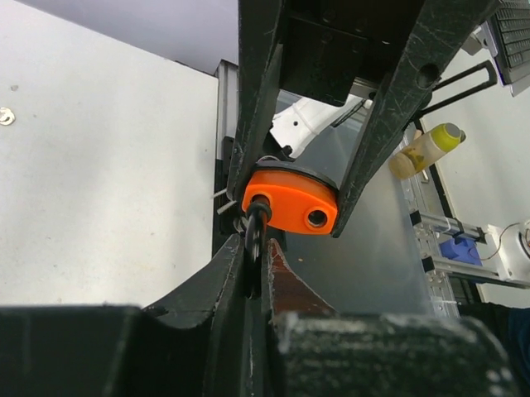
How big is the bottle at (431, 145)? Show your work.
Actual size ~ 18.6 cm
Endpoints: (392, 173), (457, 127)
Size in pixels = sqrt((457 - 392)**2 + (173 - 127)**2) = 80 px
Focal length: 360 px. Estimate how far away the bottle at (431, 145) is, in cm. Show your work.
Depth = focal length * actual size / size in pixels = 360 * 18.6 / 80 = 83.7 cm
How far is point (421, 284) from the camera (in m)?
0.784
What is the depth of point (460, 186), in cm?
245.1
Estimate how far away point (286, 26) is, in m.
0.158
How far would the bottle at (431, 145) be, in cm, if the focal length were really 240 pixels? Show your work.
Depth = focal length * actual size / size in pixels = 240 * 18.6 / 80 = 55.8 cm
